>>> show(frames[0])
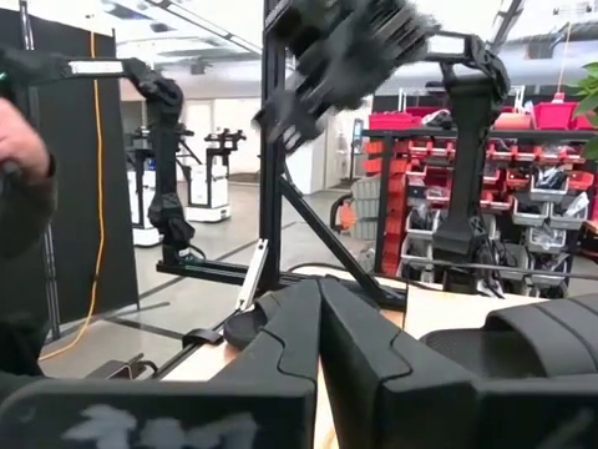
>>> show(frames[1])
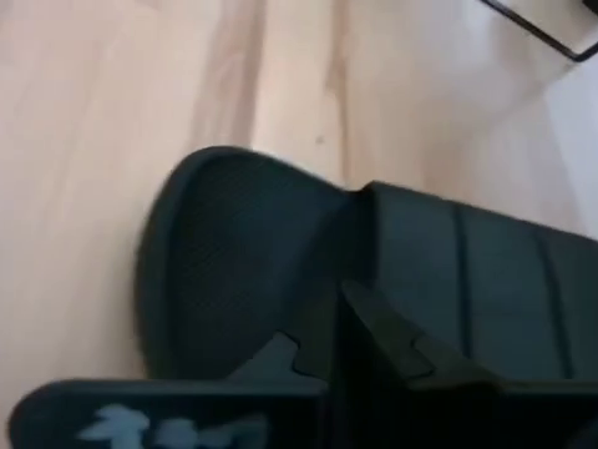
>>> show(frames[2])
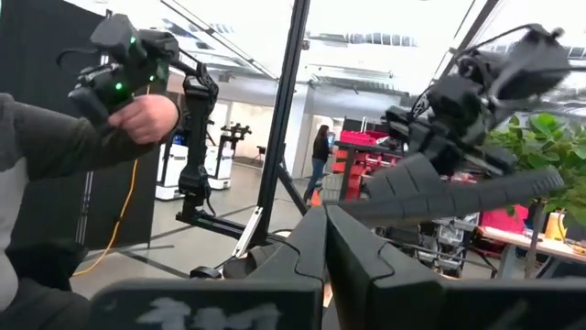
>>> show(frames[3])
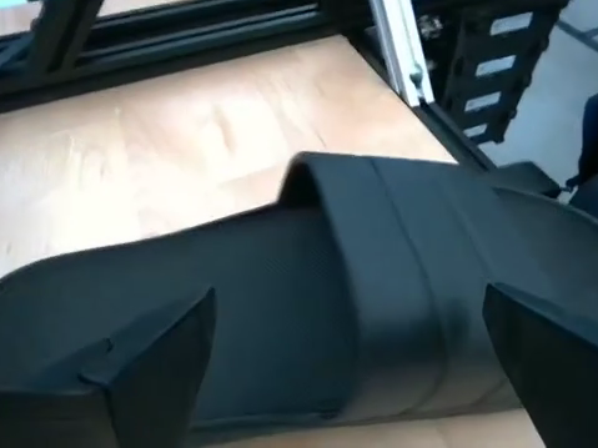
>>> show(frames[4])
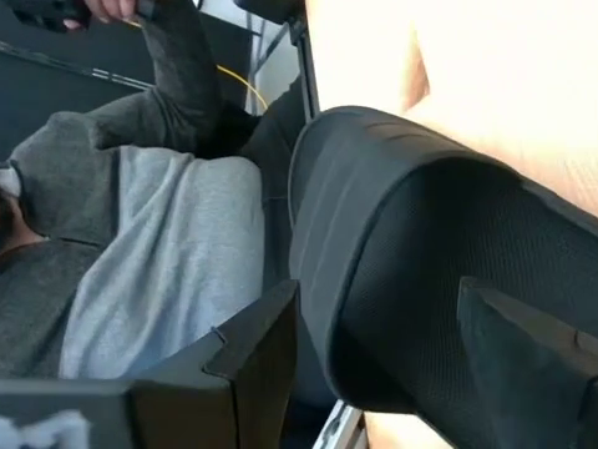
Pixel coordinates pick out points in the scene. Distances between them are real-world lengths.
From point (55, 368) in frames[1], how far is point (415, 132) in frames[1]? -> Approx. 18 centimeters
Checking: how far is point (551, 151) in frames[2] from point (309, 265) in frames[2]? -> Approx. 56 centimeters
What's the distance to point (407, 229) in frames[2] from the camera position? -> Approx. 74 centimeters
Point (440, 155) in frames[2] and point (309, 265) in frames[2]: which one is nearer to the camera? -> Point (309, 265) in frames[2]
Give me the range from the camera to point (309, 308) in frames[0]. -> Approx. 8 centimeters
